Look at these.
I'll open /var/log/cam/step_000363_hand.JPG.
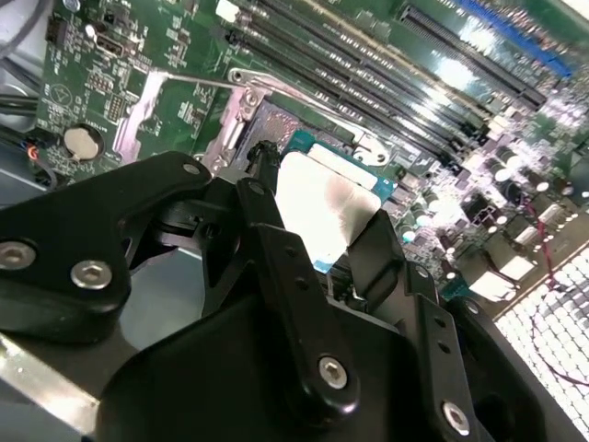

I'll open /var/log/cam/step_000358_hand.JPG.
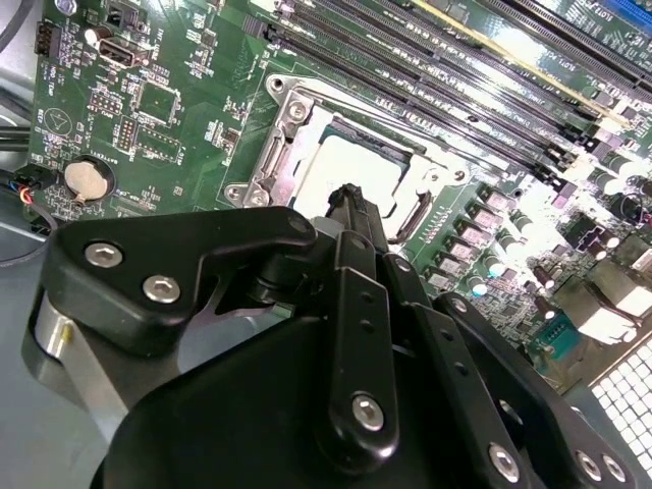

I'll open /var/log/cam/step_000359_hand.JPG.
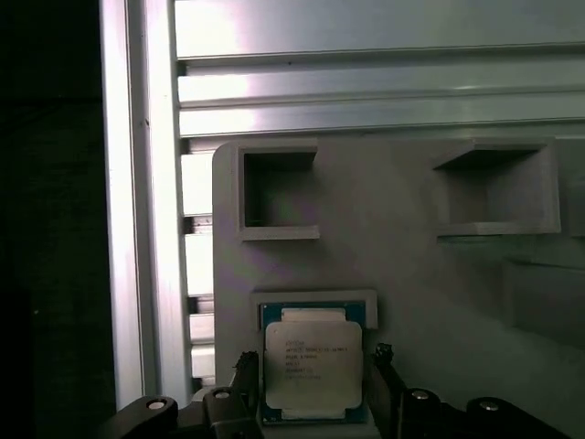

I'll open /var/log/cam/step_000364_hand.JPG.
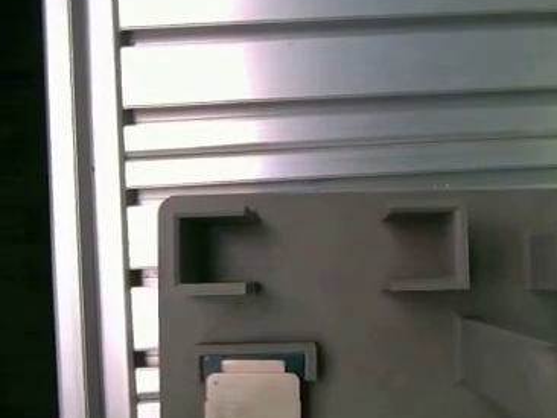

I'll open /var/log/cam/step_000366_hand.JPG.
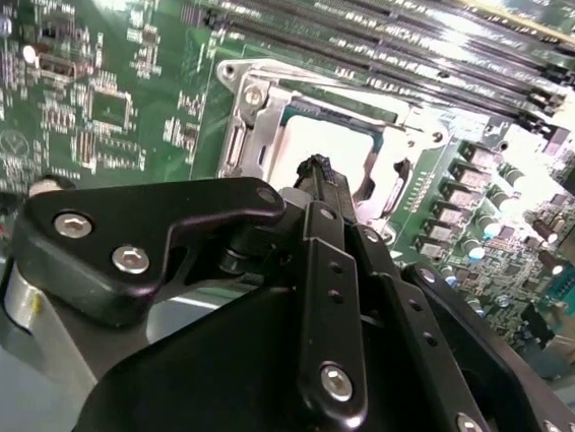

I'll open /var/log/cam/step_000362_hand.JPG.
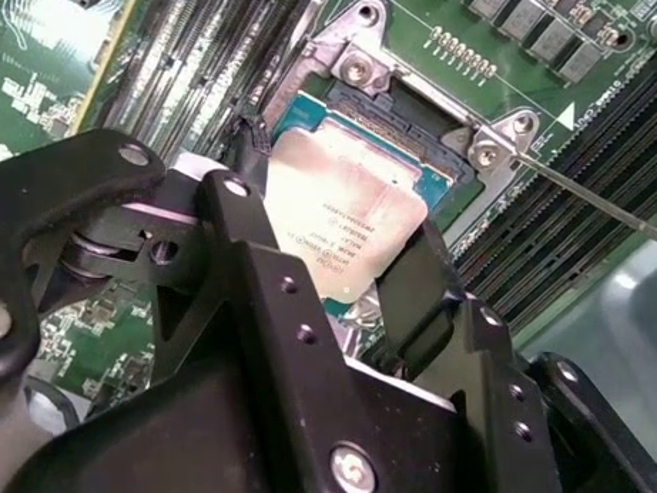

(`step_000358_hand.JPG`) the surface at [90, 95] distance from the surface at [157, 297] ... 15.2 centimetres
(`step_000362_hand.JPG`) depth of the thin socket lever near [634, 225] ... 13.0 centimetres
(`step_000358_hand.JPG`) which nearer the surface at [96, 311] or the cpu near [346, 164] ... The surface at [96, 311]
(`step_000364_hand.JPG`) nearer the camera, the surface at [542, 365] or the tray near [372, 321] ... The surface at [542, 365]
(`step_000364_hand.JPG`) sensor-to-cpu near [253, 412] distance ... 27.0 centimetres
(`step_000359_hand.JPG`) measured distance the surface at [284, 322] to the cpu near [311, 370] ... 2.4 centimetres
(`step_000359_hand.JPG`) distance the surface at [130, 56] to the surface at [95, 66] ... 99.8 centimetres
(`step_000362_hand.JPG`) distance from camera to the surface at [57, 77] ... 16.1 centimetres
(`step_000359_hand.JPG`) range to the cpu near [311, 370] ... 15.7 centimetres
